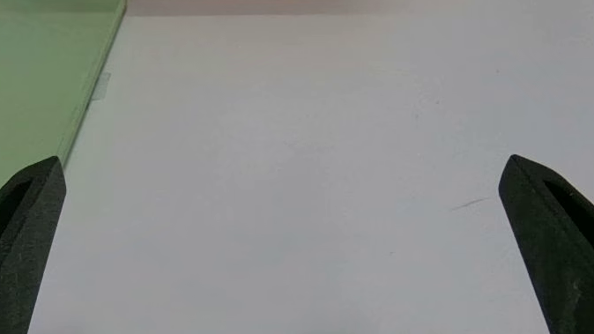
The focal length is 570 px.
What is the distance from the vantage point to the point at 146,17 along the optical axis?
1.375 ft

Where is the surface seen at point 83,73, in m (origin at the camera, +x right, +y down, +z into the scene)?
(-0.135, -0.059, 0.350)

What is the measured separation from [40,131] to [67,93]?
0.038 meters

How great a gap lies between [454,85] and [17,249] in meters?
0.313

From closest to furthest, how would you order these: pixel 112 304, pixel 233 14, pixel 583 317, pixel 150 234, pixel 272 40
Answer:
pixel 583 317
pixel 112 304
pixel 150 234
pixel 272 40
pixel 233 14

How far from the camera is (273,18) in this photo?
0.424 metres

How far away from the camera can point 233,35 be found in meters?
0.402

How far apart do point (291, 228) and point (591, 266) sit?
17.4 cm

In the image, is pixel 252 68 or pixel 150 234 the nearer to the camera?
pixel 150 234

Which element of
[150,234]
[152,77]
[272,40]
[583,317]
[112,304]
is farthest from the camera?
[272,40]

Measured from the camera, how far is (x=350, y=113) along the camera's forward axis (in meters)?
0.335

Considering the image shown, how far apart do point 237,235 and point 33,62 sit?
204mm

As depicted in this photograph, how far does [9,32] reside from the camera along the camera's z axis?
38.8cm

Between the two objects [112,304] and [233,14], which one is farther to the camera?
[233,14]

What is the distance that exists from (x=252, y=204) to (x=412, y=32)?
0.687 feet

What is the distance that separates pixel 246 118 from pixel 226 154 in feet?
0.112

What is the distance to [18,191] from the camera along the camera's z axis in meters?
0.100

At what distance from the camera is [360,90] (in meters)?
0.354

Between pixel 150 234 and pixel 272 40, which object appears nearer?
pixel 150 234

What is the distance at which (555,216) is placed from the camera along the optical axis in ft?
0.340

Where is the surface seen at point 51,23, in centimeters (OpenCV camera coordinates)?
(-17.7, -10.4, 40.0)

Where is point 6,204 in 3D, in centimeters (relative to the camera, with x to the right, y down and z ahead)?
(-5.2, 0.6, 9.6)

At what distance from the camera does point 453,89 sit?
36.0 cm
